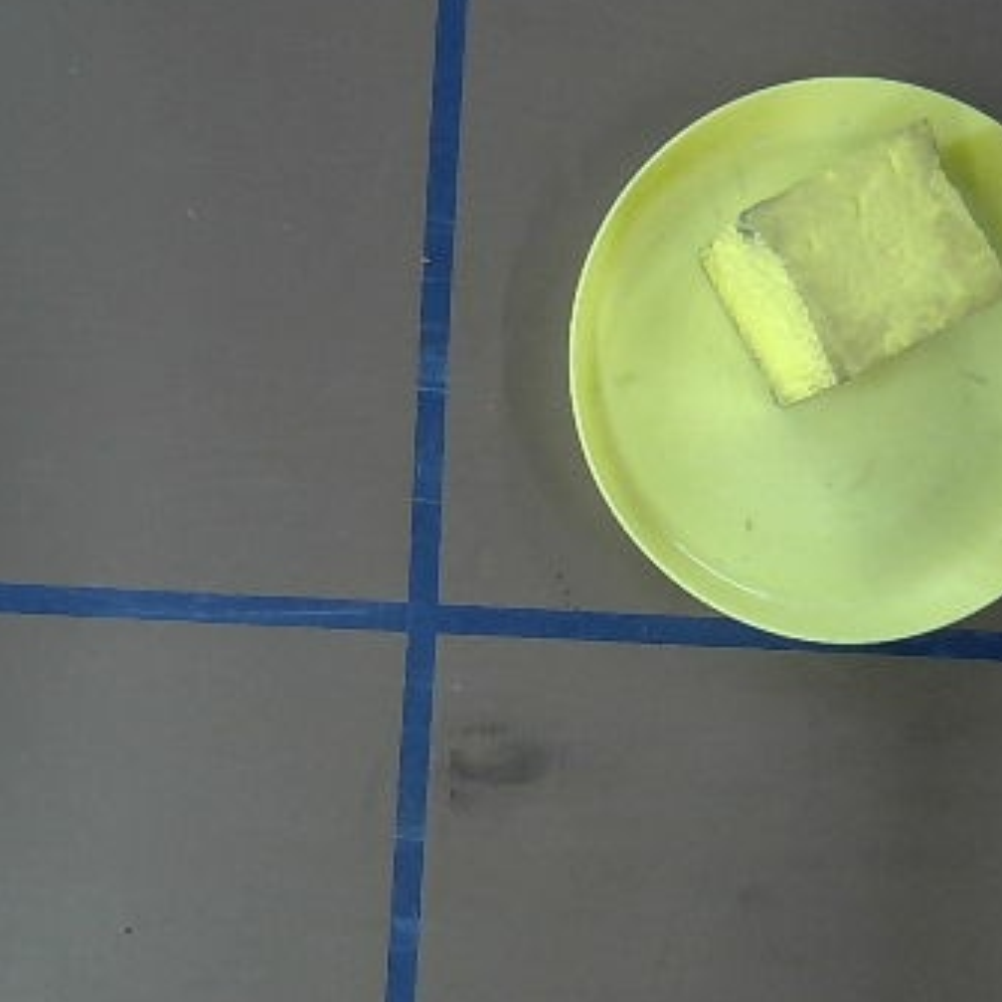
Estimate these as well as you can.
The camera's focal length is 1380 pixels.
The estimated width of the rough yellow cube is 8 cm.
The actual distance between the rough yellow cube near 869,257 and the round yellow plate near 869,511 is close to 9 cm.
